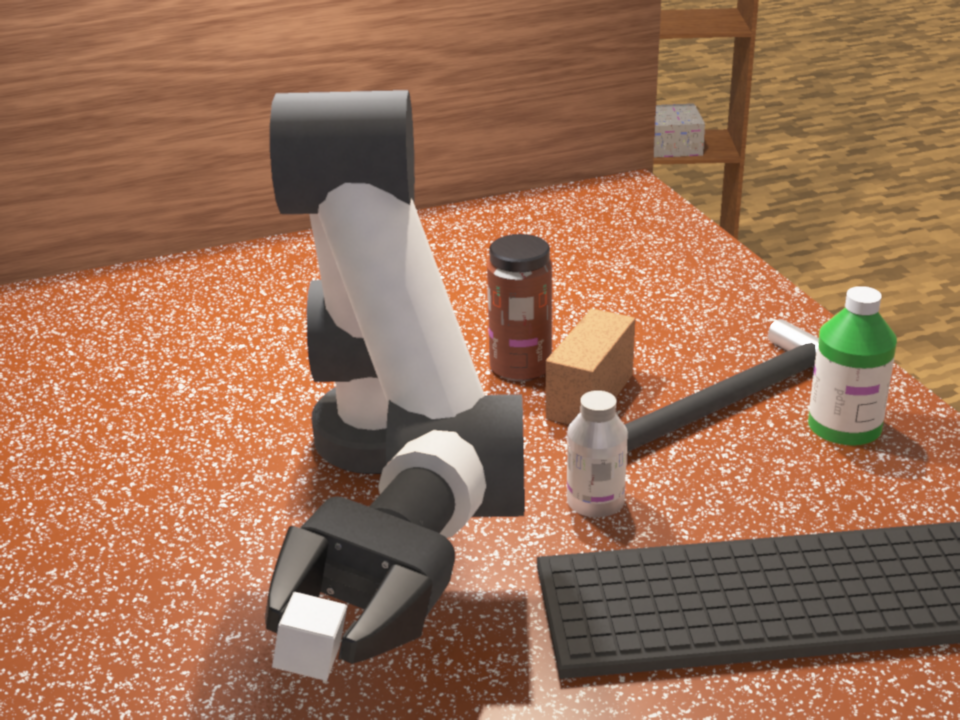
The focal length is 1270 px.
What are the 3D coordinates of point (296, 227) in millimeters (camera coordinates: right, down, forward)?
(-236, -170, 1636)

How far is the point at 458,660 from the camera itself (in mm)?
979

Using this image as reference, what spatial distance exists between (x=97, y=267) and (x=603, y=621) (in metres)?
0.870

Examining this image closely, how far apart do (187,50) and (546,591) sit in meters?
0.812

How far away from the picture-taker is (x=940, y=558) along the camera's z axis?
104.0 cm

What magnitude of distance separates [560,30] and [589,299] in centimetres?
39.4

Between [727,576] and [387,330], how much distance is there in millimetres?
340

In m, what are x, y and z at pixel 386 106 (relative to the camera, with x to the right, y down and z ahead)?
(-0.071, -0.194, 0.972)

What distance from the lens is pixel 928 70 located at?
4931 millimetres

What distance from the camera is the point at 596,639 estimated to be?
971mm

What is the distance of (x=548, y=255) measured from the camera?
1261 mm

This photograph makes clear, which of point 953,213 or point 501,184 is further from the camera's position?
point 953,213

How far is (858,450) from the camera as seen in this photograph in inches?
47.23

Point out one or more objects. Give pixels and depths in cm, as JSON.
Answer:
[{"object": "bottle", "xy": [596, 457], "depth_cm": 109.1}, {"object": "box", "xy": [589, 363], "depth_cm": 121.5}]

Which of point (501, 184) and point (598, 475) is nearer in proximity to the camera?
point (598, 475)

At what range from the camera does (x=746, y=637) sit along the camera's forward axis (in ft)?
3.177

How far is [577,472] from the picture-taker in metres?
1.108

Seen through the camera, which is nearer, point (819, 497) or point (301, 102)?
point (301, 102)
